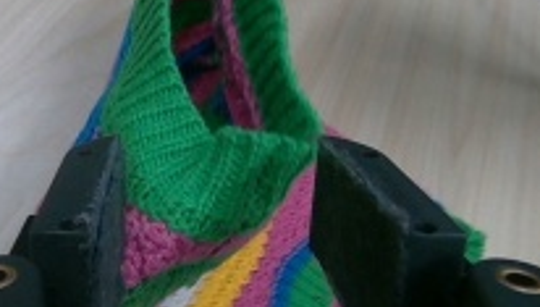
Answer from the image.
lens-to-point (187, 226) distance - 13.4 centimeters
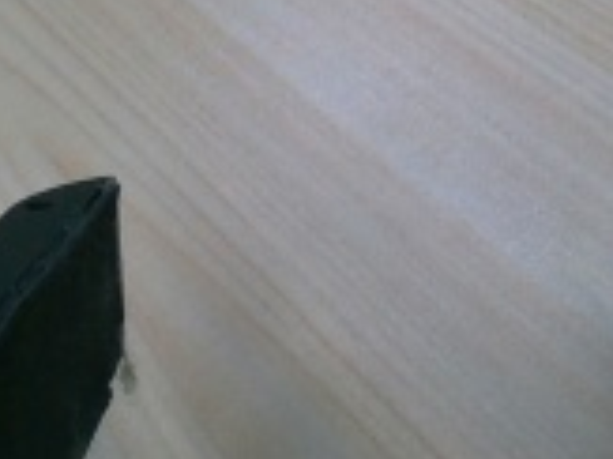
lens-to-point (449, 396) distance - 11.5 centimeters
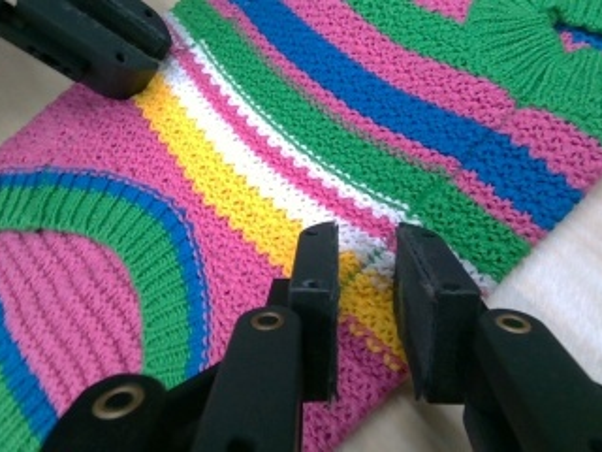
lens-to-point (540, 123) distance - 11.1 centimeters
